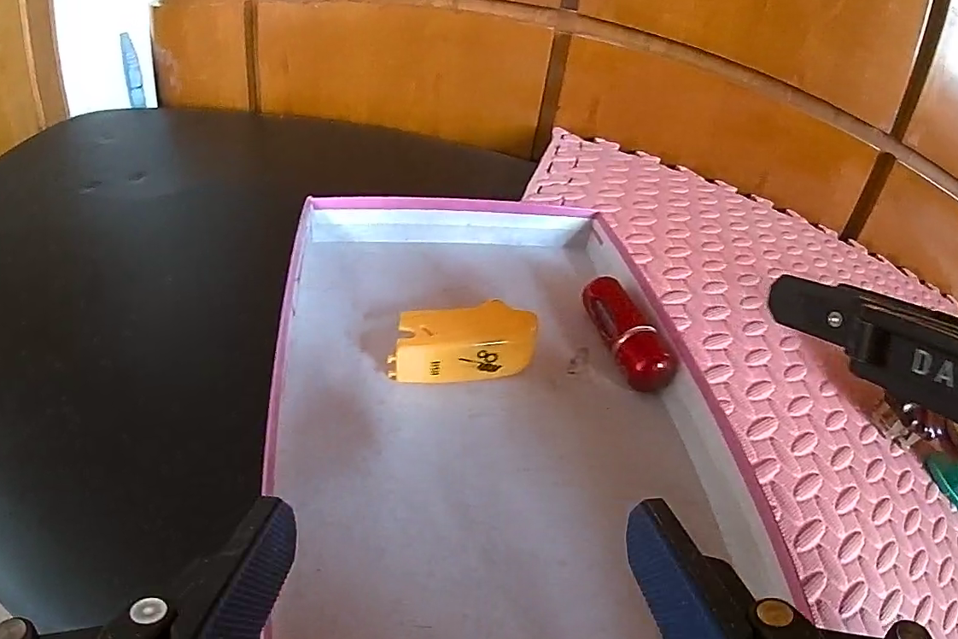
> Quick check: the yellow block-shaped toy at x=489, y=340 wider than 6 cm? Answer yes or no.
no
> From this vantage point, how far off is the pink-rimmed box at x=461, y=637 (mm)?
165 mm
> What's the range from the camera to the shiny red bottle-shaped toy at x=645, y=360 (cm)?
24.6 cm
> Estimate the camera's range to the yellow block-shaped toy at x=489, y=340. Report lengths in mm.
234 mm
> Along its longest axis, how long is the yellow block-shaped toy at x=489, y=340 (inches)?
2.6 in
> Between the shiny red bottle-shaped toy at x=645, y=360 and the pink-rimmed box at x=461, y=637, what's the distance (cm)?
15.5 cm
